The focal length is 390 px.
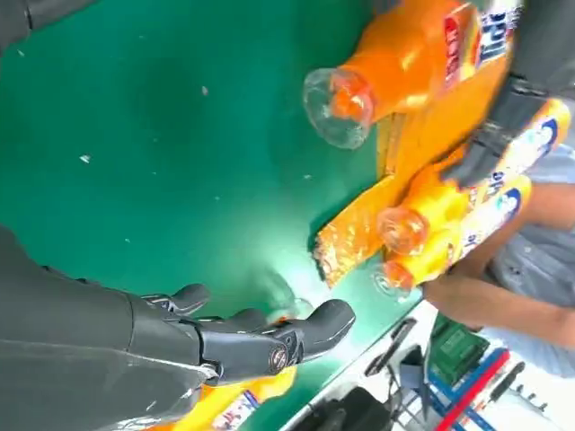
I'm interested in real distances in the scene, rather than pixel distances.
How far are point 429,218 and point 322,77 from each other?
25.5 cm

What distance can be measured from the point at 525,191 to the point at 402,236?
274 mm

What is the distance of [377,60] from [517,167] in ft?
1.053

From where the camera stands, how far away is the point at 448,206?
0.489 meters

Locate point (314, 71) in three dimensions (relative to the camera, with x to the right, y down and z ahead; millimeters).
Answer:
(19, -110, 299)

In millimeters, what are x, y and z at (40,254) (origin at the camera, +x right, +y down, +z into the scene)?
(-164, 26, 244)

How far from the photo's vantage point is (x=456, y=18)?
31.3 centimetres

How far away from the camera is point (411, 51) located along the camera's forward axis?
30.9 centimetres

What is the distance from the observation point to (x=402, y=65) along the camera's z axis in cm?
31.0

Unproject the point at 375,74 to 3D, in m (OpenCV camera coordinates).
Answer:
(0.066, -0.107, 0.301)

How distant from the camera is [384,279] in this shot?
1.879 feet

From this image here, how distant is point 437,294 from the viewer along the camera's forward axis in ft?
2.503

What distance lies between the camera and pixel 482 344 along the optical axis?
8.596 feet

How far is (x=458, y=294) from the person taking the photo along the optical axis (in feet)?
2.385

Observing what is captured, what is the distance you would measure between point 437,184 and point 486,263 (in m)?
0.427

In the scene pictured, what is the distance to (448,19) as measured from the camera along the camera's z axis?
1.022 feet
